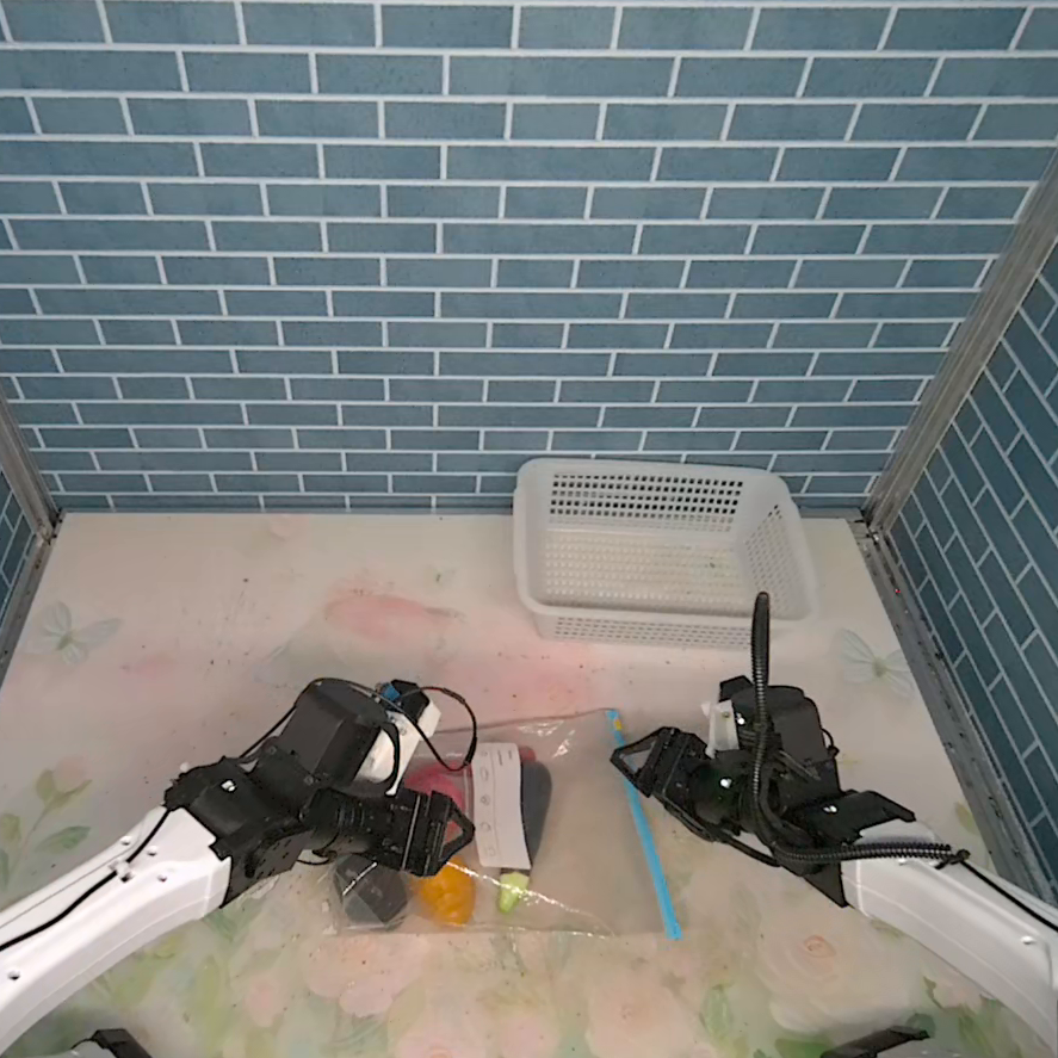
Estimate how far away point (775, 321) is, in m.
1.04
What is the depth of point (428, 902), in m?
0.83
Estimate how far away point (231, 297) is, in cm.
101.0
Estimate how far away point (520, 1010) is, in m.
0.83
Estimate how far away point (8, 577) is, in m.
1.19
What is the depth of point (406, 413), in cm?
113.8
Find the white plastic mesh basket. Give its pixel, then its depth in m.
(637, 552), 1.189 m
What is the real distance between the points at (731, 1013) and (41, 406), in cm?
105.0
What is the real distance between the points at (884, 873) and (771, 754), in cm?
12.2
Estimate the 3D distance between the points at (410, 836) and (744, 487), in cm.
70.7
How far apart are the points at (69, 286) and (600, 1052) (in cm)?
97.2
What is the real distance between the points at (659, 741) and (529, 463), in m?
0.48
